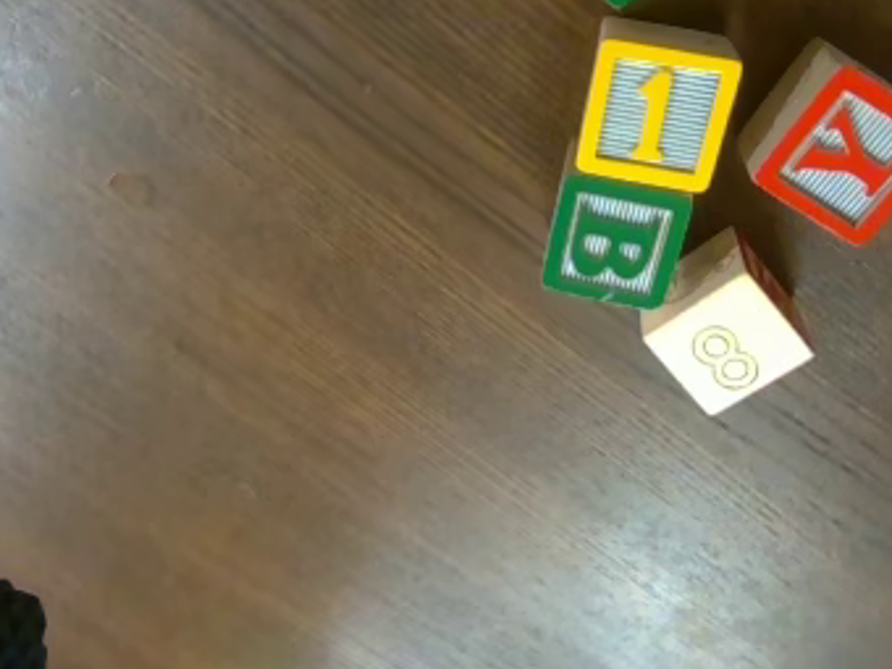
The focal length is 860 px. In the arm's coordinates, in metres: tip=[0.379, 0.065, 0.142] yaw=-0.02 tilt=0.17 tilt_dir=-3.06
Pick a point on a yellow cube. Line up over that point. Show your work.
Yellow cube: pixel (665, 69)
Going straight down, the gripper lands at: (542, 234)
Gap right in the picture ≈ 0.024 m
Gap up in the picture ≈ 0.039 m
Picture right, in the arm's axes = (cos(yaw), sin(yaw)) = (cos(-0.02), sin(-0.02)) = (1.000, -0.020)
Picture up, in the arm's axes = (-sin(yaw), cos(yaw)) = (0.020, 1.000)
Move = gap right · picture right + gap up · picture up = 0.024 · (1.000, -0.020) + 0.039 · (0.020, 1.000) = (0.025, 0.039) m
New position = tip + move = (0.379, 0.065) + (0.025, 0.039) = (0.404, 0.104) m
Length of the move = √(0.025² + 0.039²) = 0.046 m
Lined up already (within 0.02 m)? 0.046 ≥ 0.02, so no
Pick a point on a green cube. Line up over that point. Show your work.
Green cube: pixel (620, 221)
Going straight down, the gripper lands at: (542, 234)
Gap right in the picture ≈ 0.018 m
Gap up in the picture ≈ 0.004 m
Picture right, in the arm's axes = (cos(yaw), sin(yaw)) = (cos(-0.02), sin(-0.02)) = (1.000, -0.020)
Picture up, in the arm's axes = (-sin(yaw), cos(yaw)) = (0.020, 1.000)
Move = gap right · picture right + gap up · picture up = 0.018 · (1.000, -0.020) + 0.004 · (0.020, 1.000) = (0.018, 0.004) m
New position = tip + move = (0.379, 0.065) + (0.018, 0.004) = (0.397, 0.069) m
Length of the move = √(0.018² + 0.004²) = 0.018 m
Lined up already (within 0.02 m)? 0.018 < 0.02, so yes
